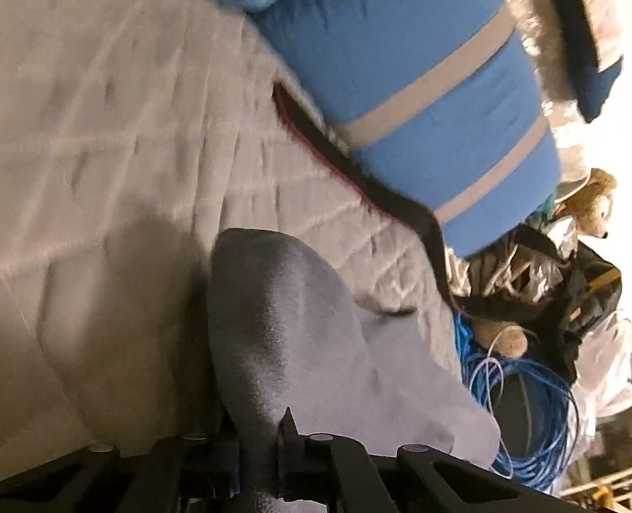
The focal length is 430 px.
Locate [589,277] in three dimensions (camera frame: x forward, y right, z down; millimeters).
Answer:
(1151, 858, 32)

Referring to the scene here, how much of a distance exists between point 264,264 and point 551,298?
807 mm

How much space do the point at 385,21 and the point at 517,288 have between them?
0.581m

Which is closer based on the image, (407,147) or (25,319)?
(25,319)

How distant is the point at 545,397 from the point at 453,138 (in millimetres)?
541

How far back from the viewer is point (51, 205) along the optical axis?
134mm

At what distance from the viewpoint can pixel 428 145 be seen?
1.872 ft

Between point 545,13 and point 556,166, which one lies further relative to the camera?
point 556,166

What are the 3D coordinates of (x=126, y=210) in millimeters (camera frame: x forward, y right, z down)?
(167, -77, -21)

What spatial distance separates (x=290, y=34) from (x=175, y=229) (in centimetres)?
33.6

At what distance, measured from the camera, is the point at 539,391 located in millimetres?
757

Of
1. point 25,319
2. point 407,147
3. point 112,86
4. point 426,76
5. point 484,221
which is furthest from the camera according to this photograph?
point 484,221

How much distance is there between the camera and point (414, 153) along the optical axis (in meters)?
0.575

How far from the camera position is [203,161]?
229 mm

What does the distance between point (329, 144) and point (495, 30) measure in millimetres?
296

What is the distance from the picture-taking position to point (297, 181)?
1.240 ft

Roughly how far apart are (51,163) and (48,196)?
0.63 inches

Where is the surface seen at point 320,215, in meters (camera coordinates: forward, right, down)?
(0.399, 0.005, -0.038)

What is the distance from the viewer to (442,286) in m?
0.703

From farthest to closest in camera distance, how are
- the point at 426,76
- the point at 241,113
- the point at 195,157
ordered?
the point at 426,76
the point at 241,113
the point at 195,157

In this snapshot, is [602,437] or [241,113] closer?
[241,113]

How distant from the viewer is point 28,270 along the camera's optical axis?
115 mm

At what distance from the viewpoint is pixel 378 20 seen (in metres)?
0.433
